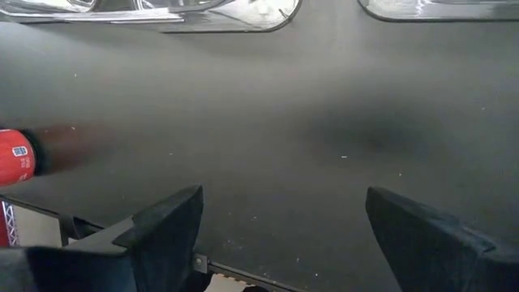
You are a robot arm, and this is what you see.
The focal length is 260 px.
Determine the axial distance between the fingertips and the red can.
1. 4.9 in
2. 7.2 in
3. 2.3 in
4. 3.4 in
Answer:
2
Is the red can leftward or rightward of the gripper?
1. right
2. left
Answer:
2
